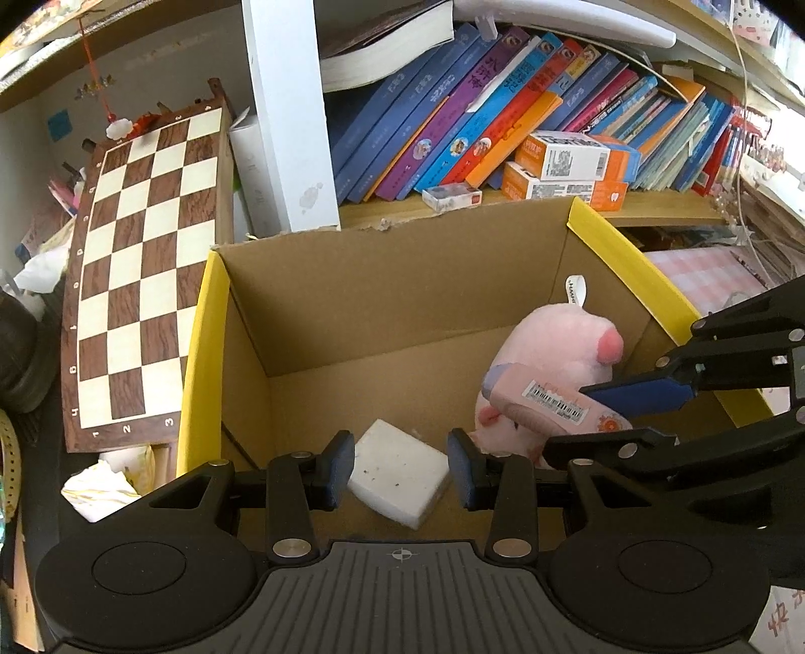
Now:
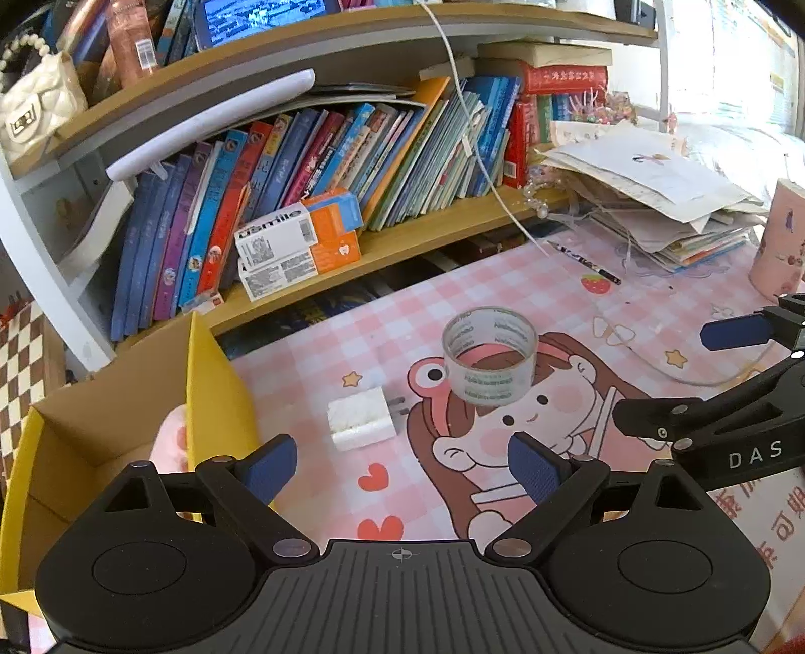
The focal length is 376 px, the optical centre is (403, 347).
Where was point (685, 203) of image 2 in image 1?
out of view
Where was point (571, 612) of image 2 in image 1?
on the gripper
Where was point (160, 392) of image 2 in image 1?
[472, 282]
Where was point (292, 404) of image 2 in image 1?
hidden
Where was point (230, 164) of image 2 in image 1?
[538, 64]
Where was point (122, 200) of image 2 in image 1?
[440, 33]
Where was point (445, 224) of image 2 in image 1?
[670, 206]
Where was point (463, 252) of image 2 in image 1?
[645, 234]
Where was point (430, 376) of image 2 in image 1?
hidden
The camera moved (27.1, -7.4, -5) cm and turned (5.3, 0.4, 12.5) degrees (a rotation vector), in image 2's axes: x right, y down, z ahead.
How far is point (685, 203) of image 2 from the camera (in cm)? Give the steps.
In image 1: out of view, so can't triangulate
Depth by eye ≈ 28.5 cm
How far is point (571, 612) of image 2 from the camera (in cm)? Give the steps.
In image 1: it moves with the camera, so can't triangulate
Depth by eye ≈ 4.1 cm
